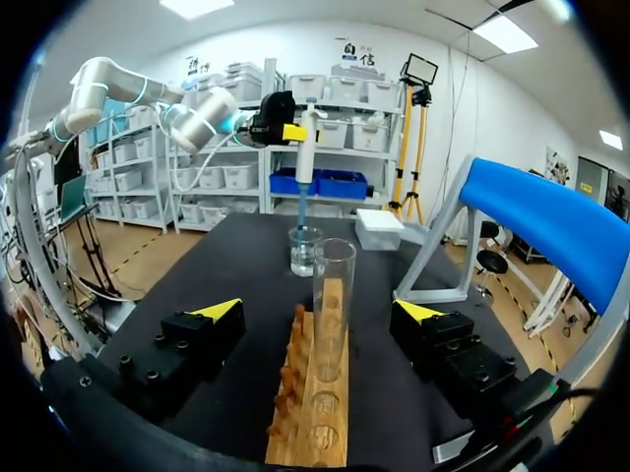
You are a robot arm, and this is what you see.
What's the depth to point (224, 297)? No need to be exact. around 33 cm
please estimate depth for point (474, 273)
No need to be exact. around 164 cm
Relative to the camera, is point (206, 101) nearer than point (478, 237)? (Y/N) N
